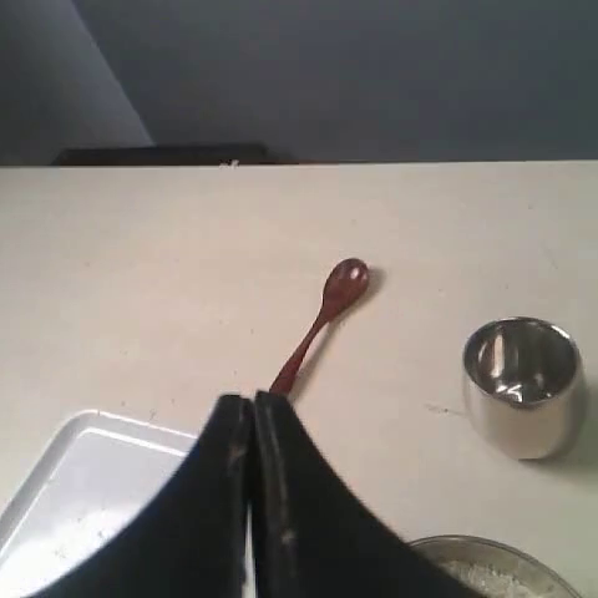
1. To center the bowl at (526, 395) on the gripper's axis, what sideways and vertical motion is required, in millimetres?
176 millimeters to the right, 140 millimeters down
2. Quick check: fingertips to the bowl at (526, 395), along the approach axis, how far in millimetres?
241 millimeters
